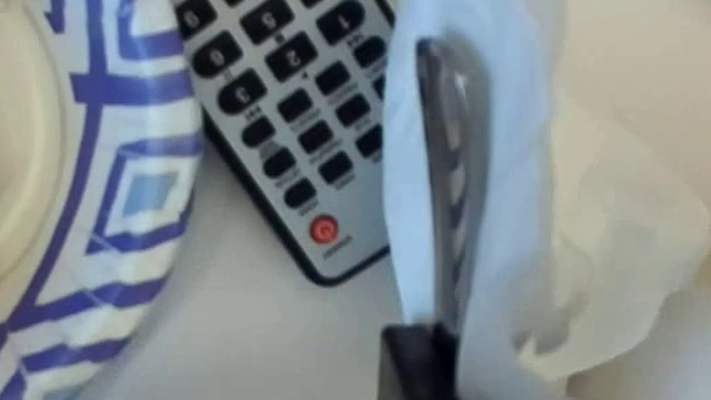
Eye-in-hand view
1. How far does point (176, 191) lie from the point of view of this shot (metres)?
About 0.210 metres.
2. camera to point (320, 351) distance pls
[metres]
The depth is 0.259 metres.
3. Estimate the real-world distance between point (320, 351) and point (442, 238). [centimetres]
Roughly 10.9 centimetres.
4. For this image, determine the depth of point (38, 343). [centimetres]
Depth: 21.5 centimetres.
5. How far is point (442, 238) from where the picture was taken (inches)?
Its depth is about 6.2 inches.
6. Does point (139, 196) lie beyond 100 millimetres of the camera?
Yep
